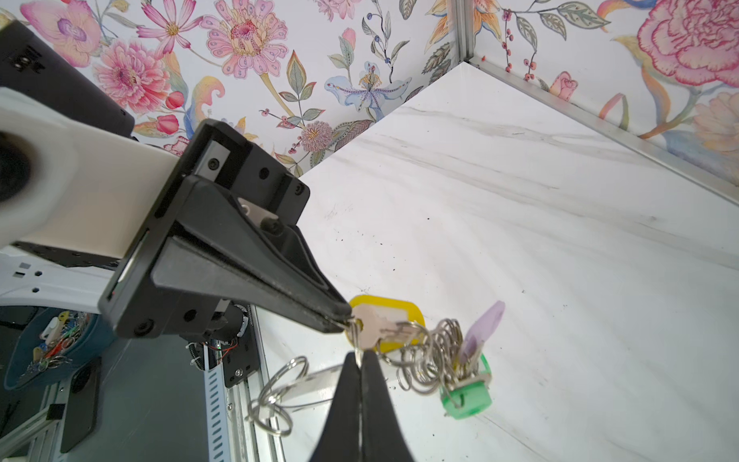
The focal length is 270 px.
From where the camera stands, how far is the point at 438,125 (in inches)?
24.14

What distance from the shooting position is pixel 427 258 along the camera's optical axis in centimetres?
47.9

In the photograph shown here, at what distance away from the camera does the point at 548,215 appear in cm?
44.6

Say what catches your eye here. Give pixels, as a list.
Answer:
- lilac tag [484, 327]
- silver key [378, 327]
- green tag [467, 397]

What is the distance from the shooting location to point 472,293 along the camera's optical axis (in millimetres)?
430

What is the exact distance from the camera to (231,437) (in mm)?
443

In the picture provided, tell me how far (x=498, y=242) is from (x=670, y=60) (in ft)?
1.059

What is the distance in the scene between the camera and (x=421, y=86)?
74.7cm

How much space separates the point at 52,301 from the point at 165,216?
36.4 cm

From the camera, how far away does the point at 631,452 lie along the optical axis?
1.018 ft

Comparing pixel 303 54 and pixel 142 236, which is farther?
pixel 303 54

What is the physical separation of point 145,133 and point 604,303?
0.827 metres

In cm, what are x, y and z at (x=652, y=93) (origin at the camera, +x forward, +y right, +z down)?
(42.0, 43.4, -19.9)

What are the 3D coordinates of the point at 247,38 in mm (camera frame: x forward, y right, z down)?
(494, -237, -349)

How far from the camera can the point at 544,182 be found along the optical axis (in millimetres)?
471

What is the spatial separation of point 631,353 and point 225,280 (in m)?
0.455

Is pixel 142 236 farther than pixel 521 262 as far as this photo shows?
No

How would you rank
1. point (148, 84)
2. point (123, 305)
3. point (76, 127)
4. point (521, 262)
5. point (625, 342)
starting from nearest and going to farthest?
1. point (76, 127)
2. point (123, 305)
3. point (625, 342)
4. point (521, 262)
5. point (148, 84)
